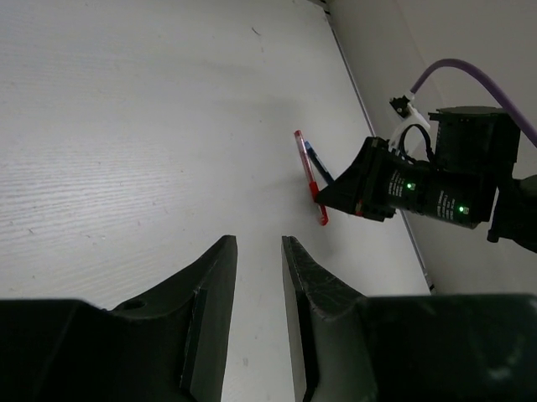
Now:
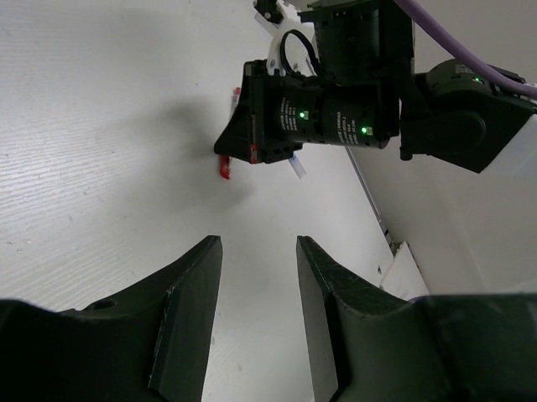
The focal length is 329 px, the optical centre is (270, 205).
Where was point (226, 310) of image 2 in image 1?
[263, 335]
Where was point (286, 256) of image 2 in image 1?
hidden
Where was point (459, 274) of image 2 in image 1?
hidden
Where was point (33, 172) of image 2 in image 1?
[117, 179]
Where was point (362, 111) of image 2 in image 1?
moved
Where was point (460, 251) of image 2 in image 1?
hidden
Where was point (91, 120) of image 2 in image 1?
[168, 142]
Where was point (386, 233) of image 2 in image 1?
[431, 287]
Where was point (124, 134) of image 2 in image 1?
[193, 157]
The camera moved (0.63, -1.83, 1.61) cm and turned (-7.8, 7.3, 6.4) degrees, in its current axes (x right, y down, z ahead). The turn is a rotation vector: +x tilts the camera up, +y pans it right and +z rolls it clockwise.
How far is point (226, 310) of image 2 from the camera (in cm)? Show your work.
Match in image 1: (263, 335)
Lens distortion: small
Corrected for the turn = (263, 335) rotated by (7.8, -7.3, -6.4) degrees = (234, 289)
Shift in y = 289 - 310 = -21 px
Pixels from centre = 289 - 205 = 84 px
Depth = (focal length × move down - pixels from centre × move ahead) / shift = (329 × (-1.83) - 84 × 1.61) / (-21) = (-602.07 - 135.24) / (-21) = -737.31 / (-21) = 35.1 cm
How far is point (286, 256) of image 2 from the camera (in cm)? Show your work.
Match in image 1: hidden, so can't triangulate
Depth ≈ 44.6 cm
